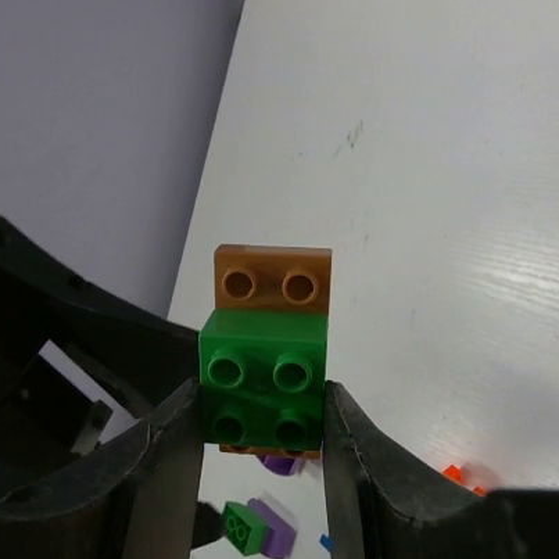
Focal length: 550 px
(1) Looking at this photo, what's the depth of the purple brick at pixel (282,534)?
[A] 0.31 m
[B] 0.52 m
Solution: B
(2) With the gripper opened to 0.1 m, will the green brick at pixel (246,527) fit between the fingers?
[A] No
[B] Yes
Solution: B
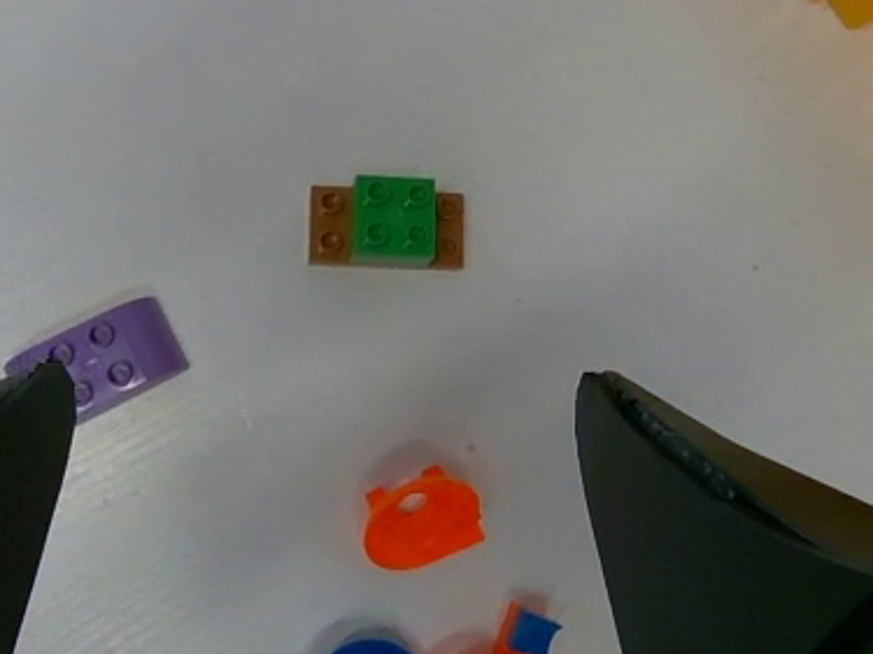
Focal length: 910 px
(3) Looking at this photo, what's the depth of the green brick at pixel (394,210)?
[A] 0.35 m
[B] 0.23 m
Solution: A
